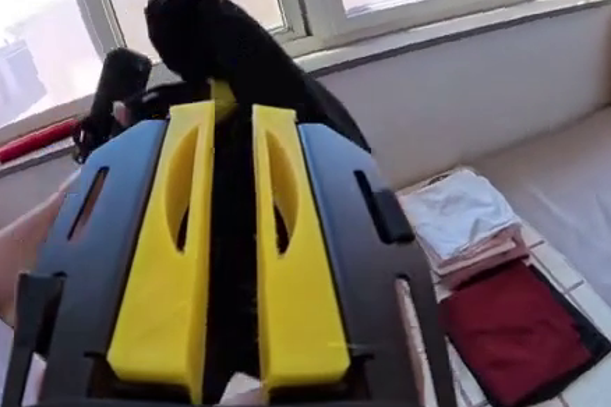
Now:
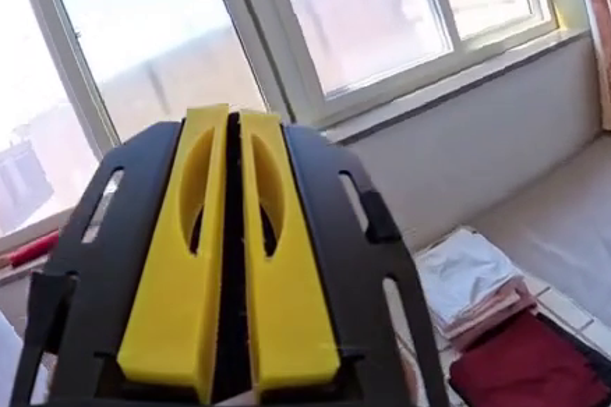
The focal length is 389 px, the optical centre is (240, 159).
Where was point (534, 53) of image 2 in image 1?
[561, 8]
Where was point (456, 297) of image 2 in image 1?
[454, 235]
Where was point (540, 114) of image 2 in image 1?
[557, 71]
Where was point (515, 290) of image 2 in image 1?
[511, 238]
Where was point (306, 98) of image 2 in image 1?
[325, 11]
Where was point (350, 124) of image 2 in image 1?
[367, 45]
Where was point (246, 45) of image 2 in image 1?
out of view
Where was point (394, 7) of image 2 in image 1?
out of view
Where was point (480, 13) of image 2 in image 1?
out of view
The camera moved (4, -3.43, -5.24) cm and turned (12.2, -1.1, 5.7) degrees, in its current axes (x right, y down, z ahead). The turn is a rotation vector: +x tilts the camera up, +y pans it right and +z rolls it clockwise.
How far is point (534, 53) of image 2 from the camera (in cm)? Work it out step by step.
Match in image 1: (561, 8)
Lens distortion: too large to triangulate
Depth ≈ 145.6 cm
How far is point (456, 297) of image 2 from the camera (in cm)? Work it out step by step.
Match in image 1: (454, 235)
Lens distortion: too large to triangulate
Depth ≈ 97.1 cm
